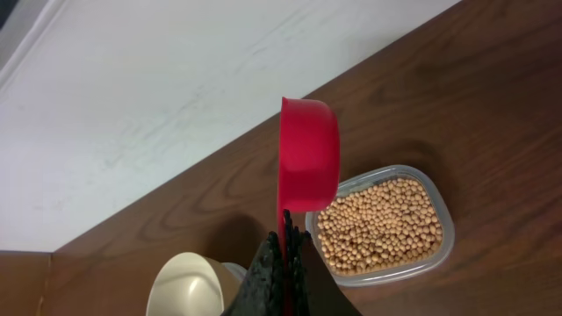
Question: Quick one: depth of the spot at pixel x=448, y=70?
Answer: Roughly 15.8 inches.

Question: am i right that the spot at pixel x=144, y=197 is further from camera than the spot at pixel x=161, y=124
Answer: Yes.

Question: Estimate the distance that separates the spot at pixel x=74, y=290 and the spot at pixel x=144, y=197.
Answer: Roughly 14.2 inches.

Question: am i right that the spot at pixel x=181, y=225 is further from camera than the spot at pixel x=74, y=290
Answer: No.

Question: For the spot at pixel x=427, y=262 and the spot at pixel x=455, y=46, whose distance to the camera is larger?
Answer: The spot at pixel x=455, y=46.

